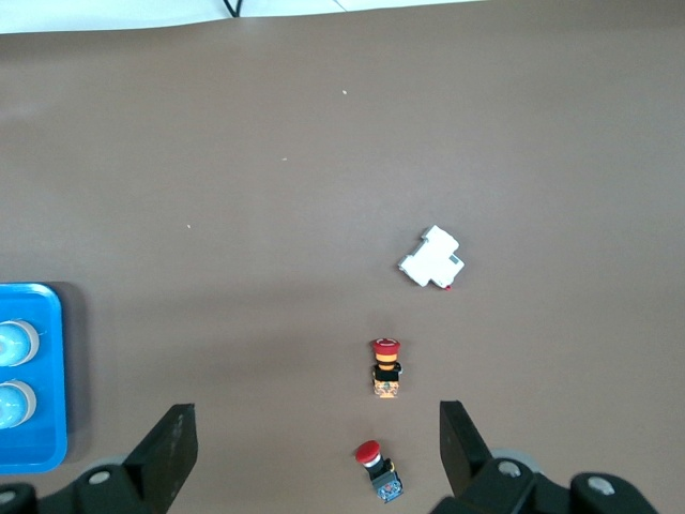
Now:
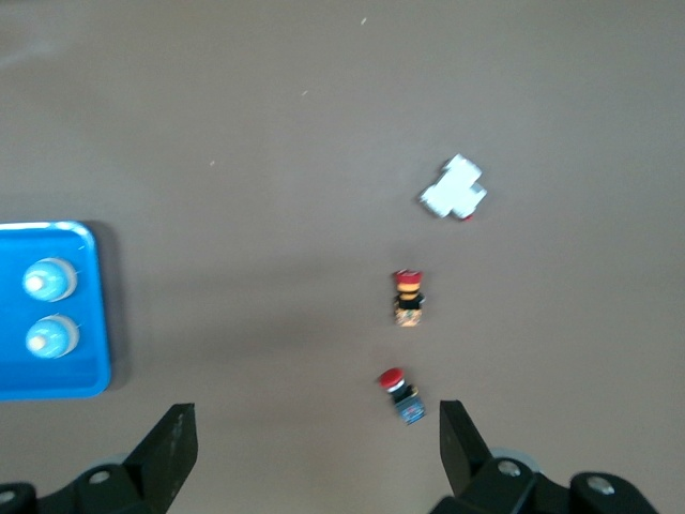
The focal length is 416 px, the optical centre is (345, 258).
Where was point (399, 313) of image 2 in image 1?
[377, 384]
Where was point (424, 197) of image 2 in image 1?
[403, 265]
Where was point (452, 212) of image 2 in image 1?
[431, 282]
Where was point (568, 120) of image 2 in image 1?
[545, 192]
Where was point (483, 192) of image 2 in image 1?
[461, 262]
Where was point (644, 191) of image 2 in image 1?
[621, 263]
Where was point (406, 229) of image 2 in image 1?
[384, 297]
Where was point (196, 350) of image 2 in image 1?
hidden
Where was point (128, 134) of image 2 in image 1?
[104, 195]
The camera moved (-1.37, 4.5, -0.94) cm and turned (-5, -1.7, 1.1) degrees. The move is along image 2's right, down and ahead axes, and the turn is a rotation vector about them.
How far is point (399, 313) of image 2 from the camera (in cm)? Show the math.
Match in image 1: (377, 384)
Lens distortion: small
Corrected for the turn = (377, 384) rotated by (5, 1.7, -1.1) degrees = (391, 345)
Shift in y = 345 - 313 = 32 px
Pixels from centre = 345 - 258 = 87 px
Depth = (focal length * move down - pixels from centre * move ahead) / shift = (416 * 4.5 - 87 * (-0.94)) / 32 = (1872 - (-81.78)) / 32 = 1953.78 / 32 = 61.1 cm
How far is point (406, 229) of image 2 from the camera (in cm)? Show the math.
Match in image 1: (384, 297)
Lens distortion: small
Corrected for the turn = (384, 297) rotated by (5, 1.7, -1.1) degrees = (397, 260)
Shift in y = 260 - 229 = 31 px
Pixels from centre = 260 - 258 = 2 px
Depth = (focal length * move down - pixels from centre * move ahead) / shift = (416 * 4.5 - 2 * (-0.94)) / 31 = (1872 - (-1.88)) / 31 = 1873.88 / 31 = 60.4 cm
